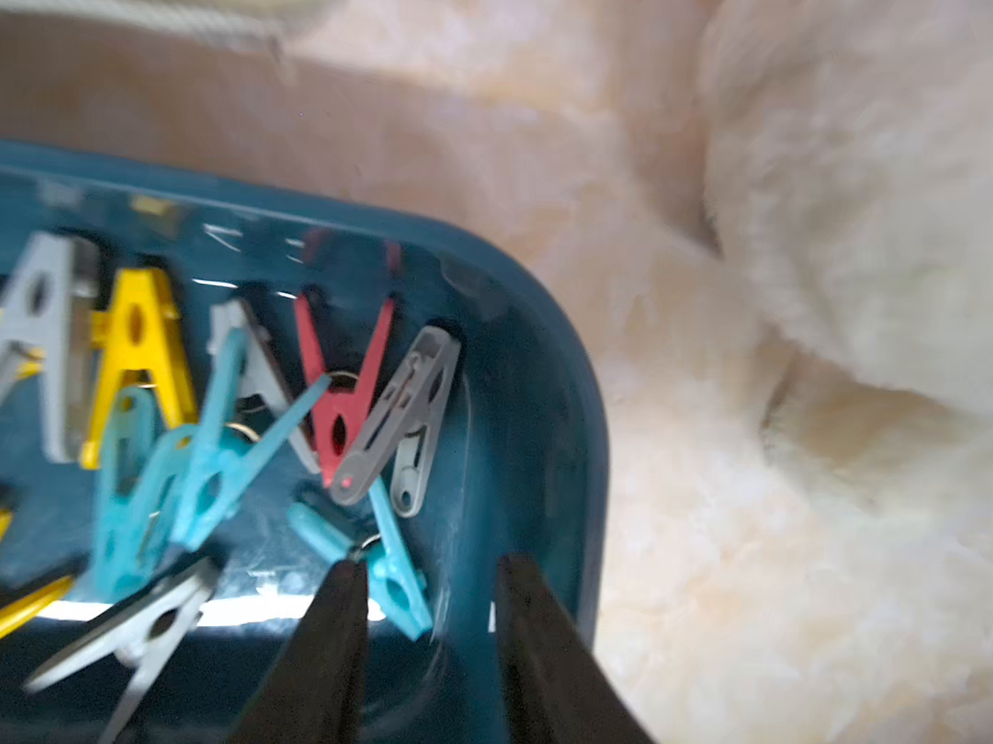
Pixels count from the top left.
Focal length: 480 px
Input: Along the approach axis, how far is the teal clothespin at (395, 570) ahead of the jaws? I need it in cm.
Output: 4.1
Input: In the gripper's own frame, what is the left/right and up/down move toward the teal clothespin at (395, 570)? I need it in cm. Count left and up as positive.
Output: 1.1, -4.5
